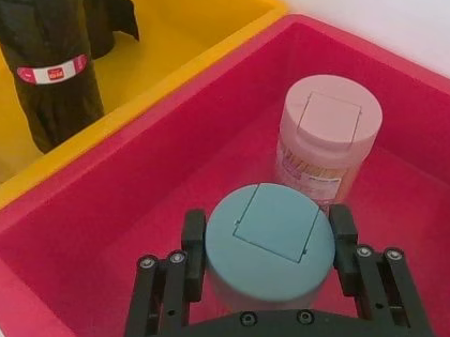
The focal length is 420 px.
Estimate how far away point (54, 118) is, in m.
0.238
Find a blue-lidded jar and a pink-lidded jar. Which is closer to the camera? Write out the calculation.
Blue-lidded jar: pixel (269, 242), depth ≈ 15.0 cm
Pink-lidded jar: pixel (327, 135), depth ≈ 20.0 cm
Depths: 15.0 < 20.0
Answer: blue-lidded jar
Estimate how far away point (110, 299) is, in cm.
21.9
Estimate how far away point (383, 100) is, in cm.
27.9
